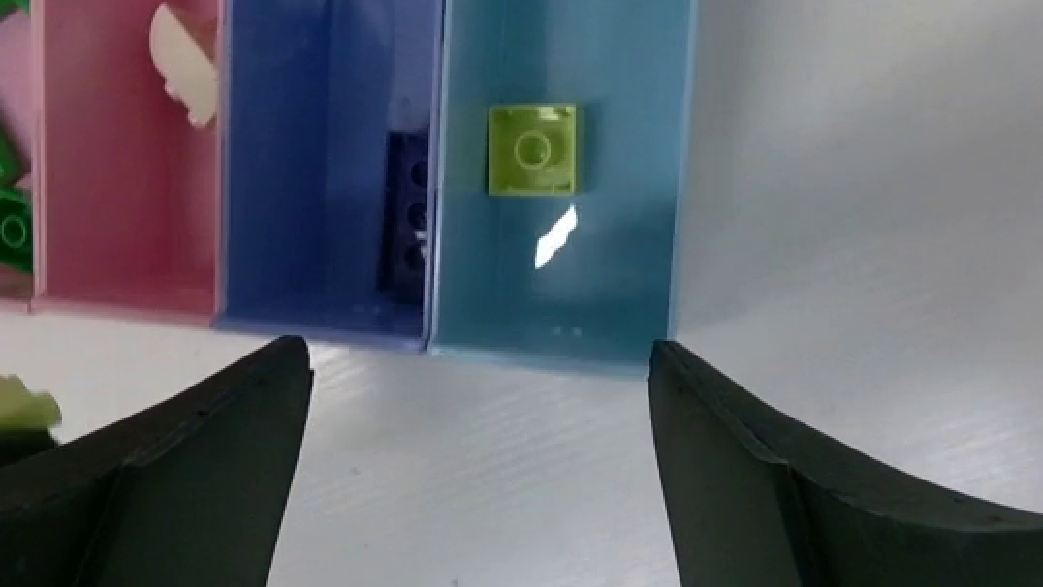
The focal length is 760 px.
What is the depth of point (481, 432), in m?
0.309
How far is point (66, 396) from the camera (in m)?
0.356
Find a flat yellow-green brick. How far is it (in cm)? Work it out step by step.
Location: (534, 150)
Opposite edges: (532, 105), (532, 196)
Apparent span = 196 - 105 = 91 px
Actual span ≈ 3.2 cm
Distance = focal length * actual span / apparent span = 760 * 3.2 / 91 = 26.7 cm
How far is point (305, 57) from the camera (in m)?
0.290
